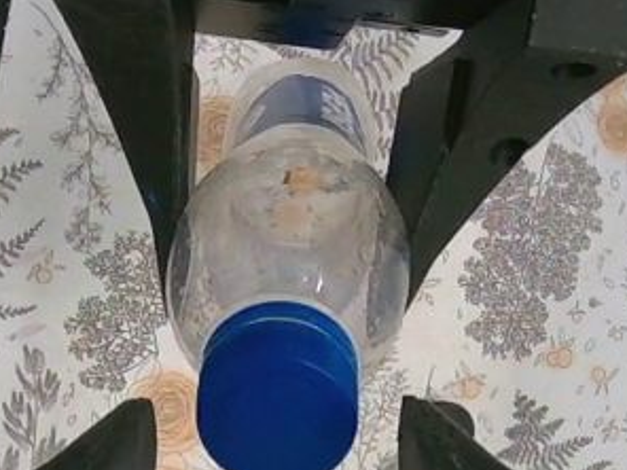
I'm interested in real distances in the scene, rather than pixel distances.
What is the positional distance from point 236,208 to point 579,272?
342 mm

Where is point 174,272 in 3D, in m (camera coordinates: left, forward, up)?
(0.032, 0.194, -0.009)

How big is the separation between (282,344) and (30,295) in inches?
11.36

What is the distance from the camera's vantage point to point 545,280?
0.475 metres

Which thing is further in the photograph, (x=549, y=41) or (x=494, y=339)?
(x=494, y=339)

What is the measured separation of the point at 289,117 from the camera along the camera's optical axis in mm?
241

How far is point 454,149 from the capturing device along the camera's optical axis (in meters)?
0.183

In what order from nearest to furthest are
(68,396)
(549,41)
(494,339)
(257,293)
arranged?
(549,41)
(257,293)
(68,396)
(494,339)

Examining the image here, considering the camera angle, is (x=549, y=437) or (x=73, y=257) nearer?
(x=73, y=257)

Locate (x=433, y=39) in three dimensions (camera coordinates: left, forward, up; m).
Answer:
(-0.067, 0.481, 0.109)

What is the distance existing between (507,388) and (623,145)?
0.164 meters

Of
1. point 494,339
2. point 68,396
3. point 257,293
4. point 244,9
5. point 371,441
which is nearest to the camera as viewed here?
point 257,293

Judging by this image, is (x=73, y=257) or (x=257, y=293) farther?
(x=73, y=257)

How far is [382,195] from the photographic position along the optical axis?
7.99 inches

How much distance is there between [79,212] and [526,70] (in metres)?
0.302

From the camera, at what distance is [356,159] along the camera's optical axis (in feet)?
0.712

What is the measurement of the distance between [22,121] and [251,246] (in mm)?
278

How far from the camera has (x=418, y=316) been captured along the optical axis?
45.1 centimetres

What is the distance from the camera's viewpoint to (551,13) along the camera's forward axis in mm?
146

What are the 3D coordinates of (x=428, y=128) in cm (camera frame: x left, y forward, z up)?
(-2.7, 20.3, 2.5)

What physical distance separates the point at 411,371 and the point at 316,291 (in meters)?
0.286

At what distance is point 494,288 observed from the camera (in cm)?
46.6

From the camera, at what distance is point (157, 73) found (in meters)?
0.169
